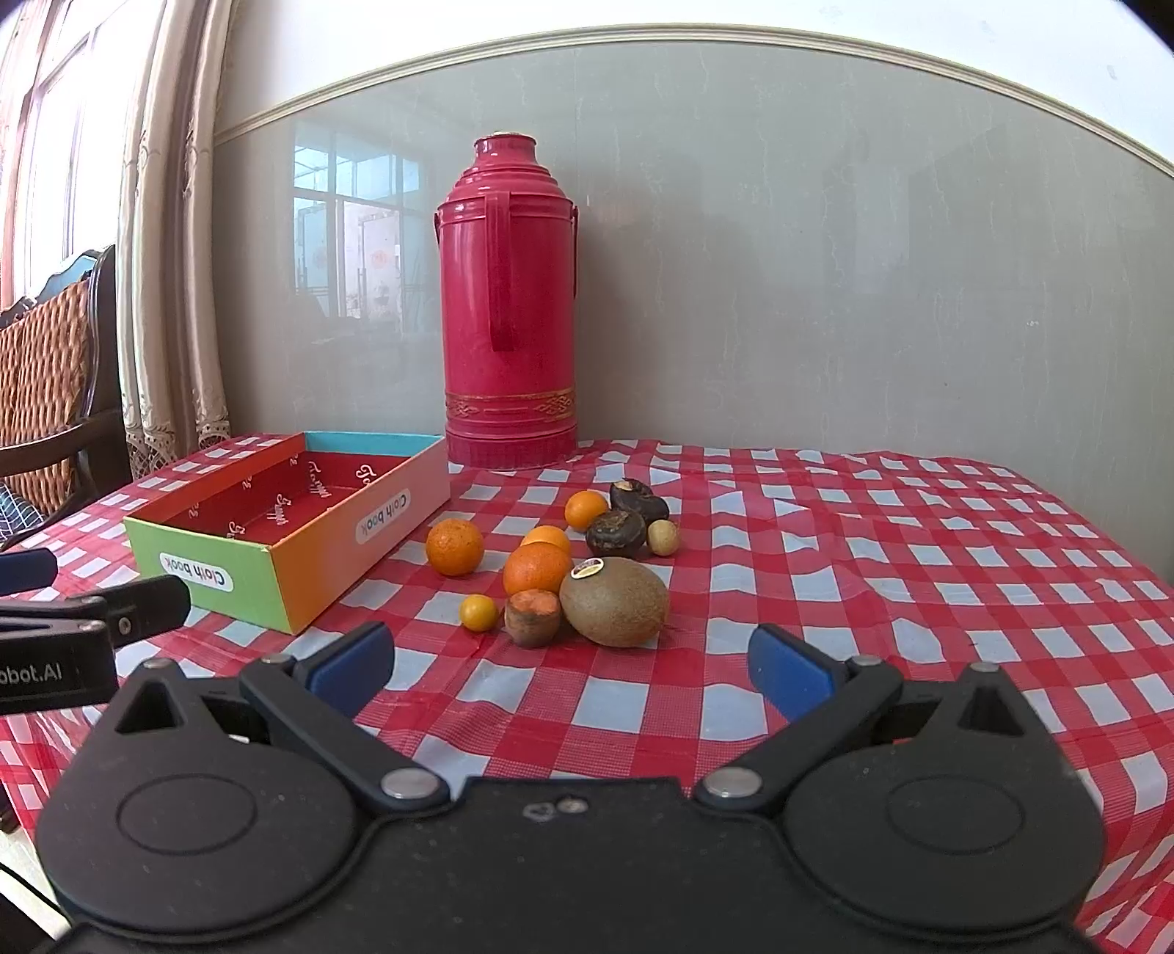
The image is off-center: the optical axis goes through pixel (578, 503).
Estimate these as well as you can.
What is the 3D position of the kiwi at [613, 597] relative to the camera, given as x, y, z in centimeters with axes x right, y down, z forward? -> (1.9, 4.8, 25.9)
